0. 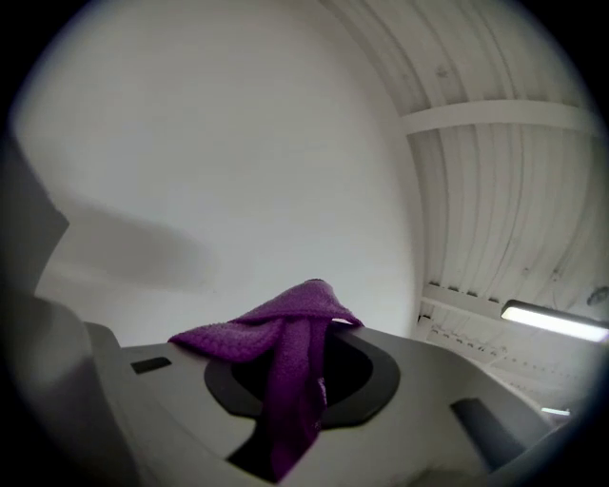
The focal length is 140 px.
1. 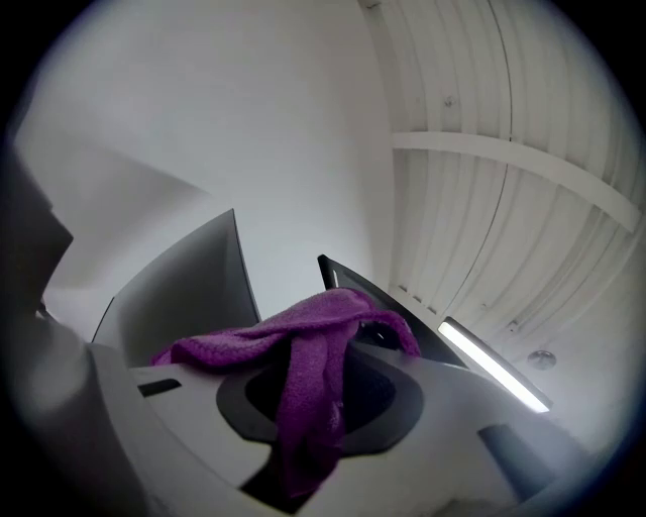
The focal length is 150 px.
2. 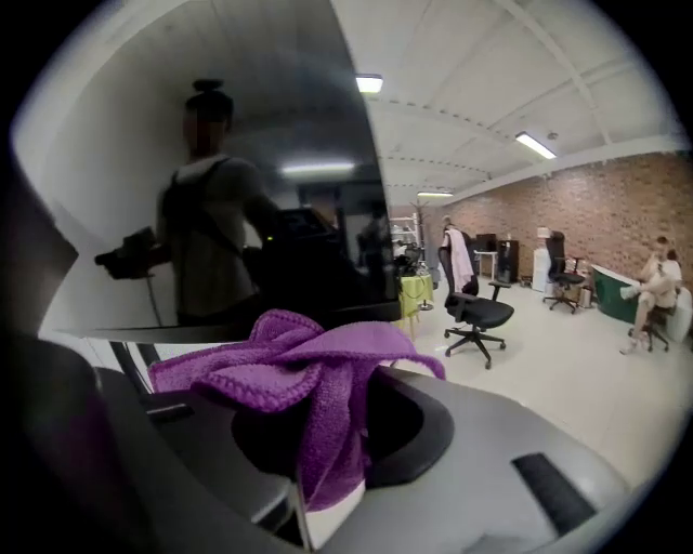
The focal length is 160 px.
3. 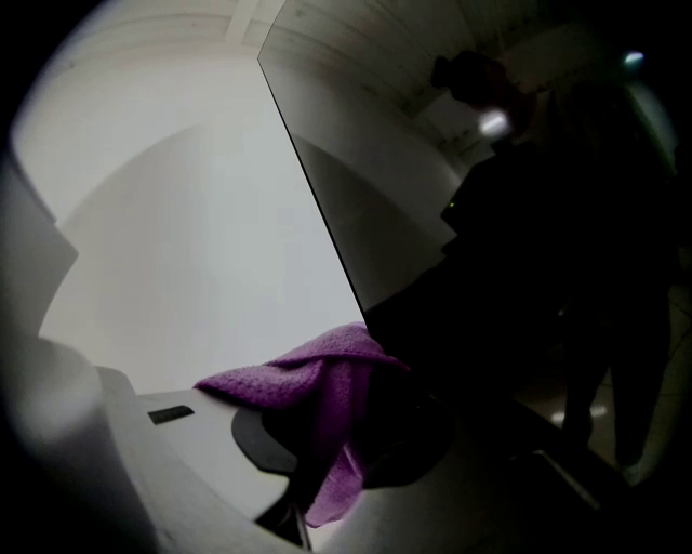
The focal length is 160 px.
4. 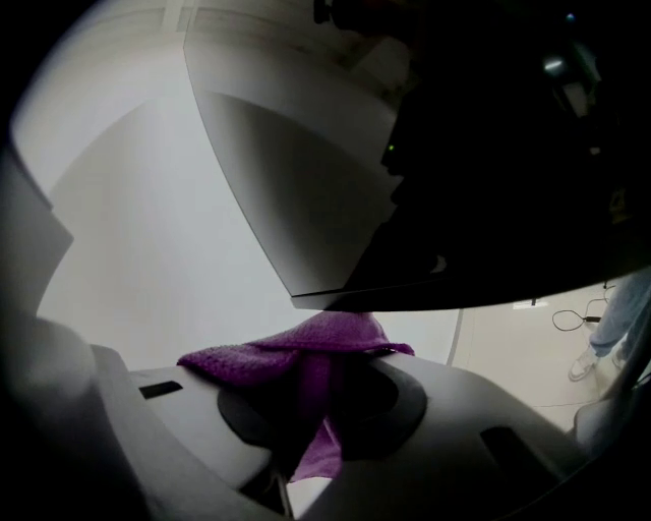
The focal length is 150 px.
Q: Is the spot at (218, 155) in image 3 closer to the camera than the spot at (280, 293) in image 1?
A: yes
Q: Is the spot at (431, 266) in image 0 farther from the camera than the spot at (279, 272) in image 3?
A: yes
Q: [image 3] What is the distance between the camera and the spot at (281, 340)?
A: 195 mm
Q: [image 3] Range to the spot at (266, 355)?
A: 181 mm
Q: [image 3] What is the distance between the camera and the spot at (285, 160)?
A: 267 mm
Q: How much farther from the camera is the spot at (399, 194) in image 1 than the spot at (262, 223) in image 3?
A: 962 mm
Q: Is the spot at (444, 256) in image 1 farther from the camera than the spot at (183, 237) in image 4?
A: yes
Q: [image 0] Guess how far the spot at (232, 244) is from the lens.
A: 216 mm
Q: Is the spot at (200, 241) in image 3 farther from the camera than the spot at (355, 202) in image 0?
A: no
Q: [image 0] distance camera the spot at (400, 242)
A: 593 mm
